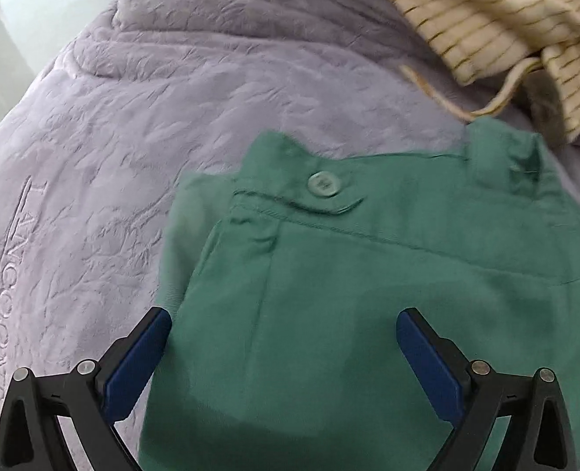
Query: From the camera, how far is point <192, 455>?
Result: 8.6cm.
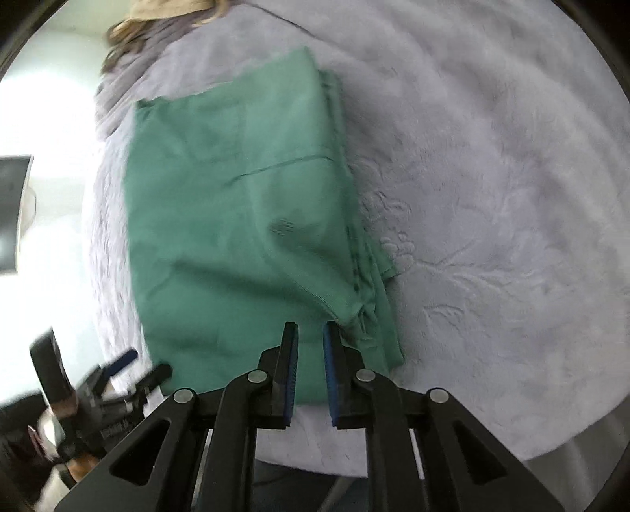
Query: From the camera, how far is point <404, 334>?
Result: 15.6cm.
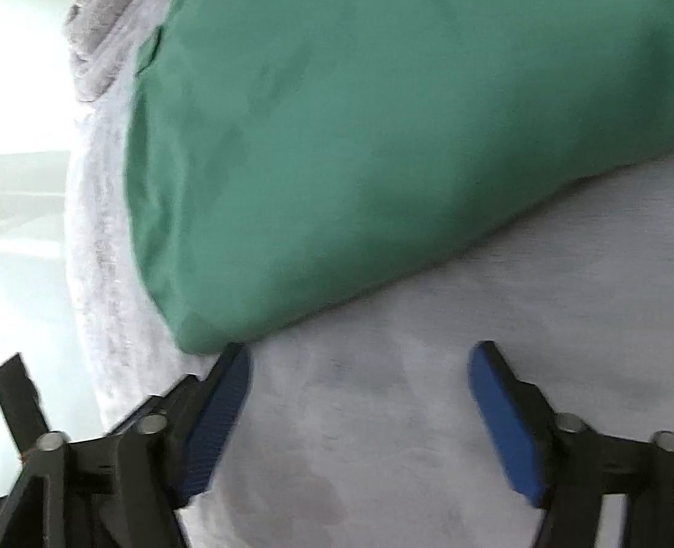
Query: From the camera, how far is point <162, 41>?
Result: 25.2cm.
